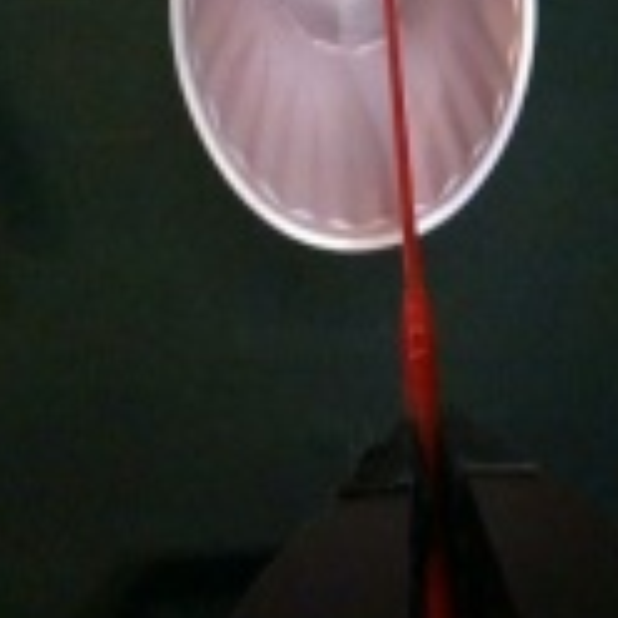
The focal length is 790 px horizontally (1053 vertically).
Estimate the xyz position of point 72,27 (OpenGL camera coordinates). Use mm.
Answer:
(-95, 86, -337)

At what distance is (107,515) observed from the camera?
1.358ft

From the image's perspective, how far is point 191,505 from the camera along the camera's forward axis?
0.410 m

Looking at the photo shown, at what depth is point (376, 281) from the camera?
36.8 cm

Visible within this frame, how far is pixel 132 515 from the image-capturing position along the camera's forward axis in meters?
0.413

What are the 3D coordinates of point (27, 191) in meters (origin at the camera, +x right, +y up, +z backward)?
(-0.122, 0.038, -0.361)

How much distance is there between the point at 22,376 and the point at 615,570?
0.352m

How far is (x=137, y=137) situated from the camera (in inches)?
13.78

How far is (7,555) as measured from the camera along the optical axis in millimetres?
426

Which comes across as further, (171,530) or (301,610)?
(171,530)

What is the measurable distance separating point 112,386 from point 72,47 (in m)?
0.119

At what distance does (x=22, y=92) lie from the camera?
34.7 centimetres

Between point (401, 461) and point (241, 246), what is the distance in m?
0.254

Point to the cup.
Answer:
(306,27)

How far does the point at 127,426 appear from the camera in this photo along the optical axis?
0.396 m

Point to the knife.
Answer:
(421, 326)

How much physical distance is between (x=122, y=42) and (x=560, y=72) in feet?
0.603
